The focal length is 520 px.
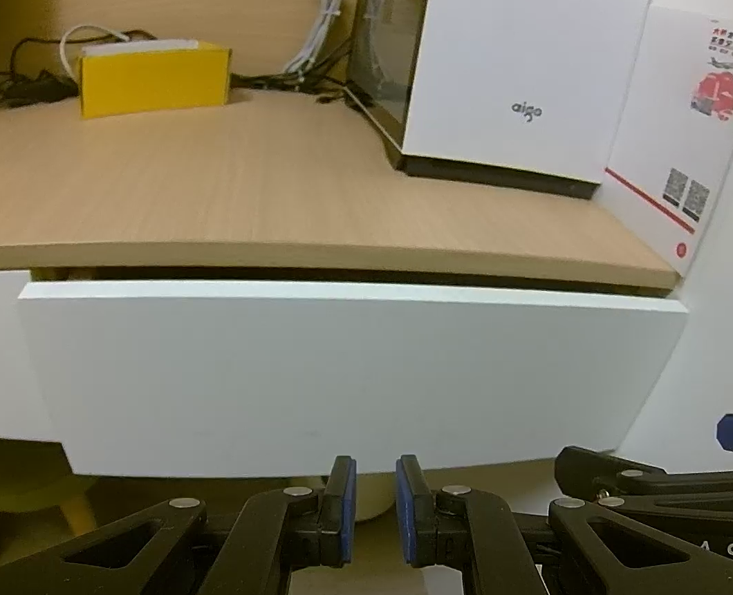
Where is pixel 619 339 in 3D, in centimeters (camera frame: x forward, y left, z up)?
(36.5, -19.4, -3.0)

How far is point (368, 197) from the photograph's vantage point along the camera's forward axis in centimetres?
38.4

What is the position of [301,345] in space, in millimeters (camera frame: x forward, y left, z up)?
(332, 42, -30)

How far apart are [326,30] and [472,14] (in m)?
0.400

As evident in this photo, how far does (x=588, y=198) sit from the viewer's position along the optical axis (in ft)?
1.578

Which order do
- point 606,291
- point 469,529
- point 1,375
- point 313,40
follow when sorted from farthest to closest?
point 313,40
point 606,291
point 1,375
point 469,529

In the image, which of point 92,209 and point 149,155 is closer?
point 92,209

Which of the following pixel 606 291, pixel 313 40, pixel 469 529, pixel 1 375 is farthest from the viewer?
pixel 313 40

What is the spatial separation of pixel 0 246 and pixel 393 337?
10.39 inches

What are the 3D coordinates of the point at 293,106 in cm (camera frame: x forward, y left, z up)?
(65.7, 9.7, 25.6)

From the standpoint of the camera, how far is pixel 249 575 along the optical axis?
0.066m

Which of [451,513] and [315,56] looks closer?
[451,513]

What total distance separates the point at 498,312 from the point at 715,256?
0.593 ft

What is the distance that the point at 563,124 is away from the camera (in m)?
0.433

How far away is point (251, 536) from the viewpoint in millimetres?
79

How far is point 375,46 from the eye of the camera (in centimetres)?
54.4

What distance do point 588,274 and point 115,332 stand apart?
32.6cm

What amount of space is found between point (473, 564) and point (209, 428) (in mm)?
312

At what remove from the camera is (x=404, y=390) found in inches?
14.36

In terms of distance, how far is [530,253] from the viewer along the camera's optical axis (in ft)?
1.119

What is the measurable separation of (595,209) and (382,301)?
0.264m

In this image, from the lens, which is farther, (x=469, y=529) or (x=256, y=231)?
(x=256, y=231)

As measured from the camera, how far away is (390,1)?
19.00 inches
